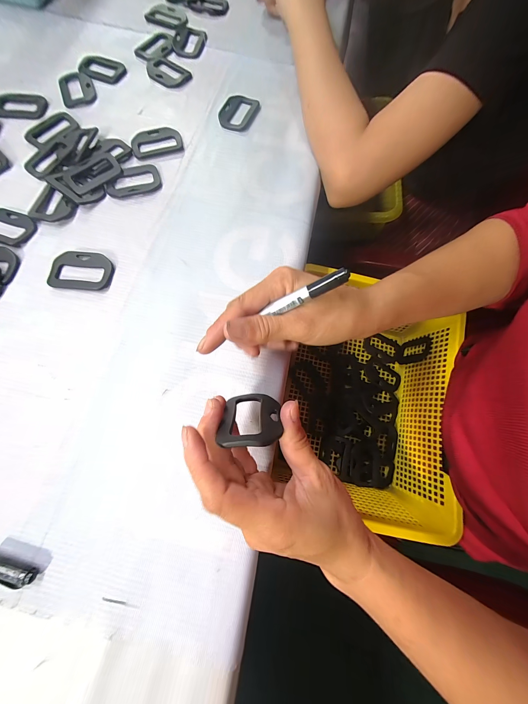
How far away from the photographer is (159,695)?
0.17m

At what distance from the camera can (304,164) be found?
1.051 ft

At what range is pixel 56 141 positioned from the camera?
0.31 meters

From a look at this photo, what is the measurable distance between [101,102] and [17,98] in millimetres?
102

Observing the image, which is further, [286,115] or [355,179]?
[286,115]

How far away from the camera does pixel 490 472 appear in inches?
8.13

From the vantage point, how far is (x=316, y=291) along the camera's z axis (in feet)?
0.55

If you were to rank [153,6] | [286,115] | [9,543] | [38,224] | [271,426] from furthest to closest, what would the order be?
[153,6] → [286,115] → [38,224] → [9,543] → [271,426]

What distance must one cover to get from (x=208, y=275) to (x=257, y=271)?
52 millimetres

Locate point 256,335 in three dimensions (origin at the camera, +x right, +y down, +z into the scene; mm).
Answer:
(-5, -11, 171)

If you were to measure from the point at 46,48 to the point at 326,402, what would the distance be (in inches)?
25.95

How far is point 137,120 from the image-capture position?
0.33 metres

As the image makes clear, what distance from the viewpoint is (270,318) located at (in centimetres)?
17.5

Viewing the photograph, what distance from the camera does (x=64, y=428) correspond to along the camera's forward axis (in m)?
0.22

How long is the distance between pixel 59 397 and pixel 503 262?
41.9 cm

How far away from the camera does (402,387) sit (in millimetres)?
410

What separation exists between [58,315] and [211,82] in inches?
14.92

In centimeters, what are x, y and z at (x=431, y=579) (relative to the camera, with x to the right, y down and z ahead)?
(13.1, 17.8, 19.9)

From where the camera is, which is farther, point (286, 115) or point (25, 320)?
point (286, 115)

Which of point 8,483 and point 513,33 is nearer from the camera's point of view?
point 8,483

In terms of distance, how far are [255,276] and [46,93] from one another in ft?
1.27

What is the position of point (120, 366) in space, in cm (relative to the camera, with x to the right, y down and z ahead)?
(-13.4, 1.4, 23.9)

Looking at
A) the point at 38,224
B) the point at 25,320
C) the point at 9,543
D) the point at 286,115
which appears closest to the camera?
the point at 9,543
